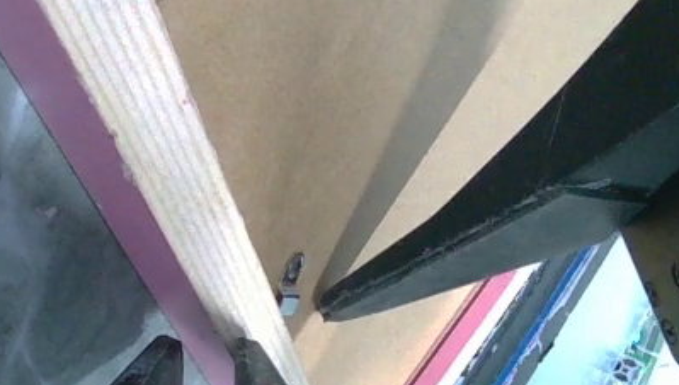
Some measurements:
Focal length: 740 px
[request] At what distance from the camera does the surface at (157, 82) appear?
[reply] Roughly 10.1 cm from the viewpoint.
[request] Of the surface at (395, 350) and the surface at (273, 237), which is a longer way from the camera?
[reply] the surface at (395, 350)
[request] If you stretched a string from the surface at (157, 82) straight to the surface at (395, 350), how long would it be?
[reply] 16.1 cm or so.
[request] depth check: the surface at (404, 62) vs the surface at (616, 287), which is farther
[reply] My answer is the surface at (616, 287).
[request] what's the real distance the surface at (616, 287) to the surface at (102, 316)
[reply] Around 56.0 cm.
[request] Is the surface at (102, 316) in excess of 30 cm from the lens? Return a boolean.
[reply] False
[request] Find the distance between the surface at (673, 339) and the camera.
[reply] It's roughly 18.1 cm from the lens.
